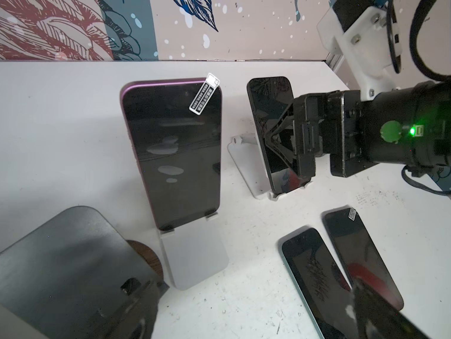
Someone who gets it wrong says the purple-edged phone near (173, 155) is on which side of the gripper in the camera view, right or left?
Right

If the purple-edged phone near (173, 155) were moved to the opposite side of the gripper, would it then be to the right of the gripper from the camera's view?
Yes

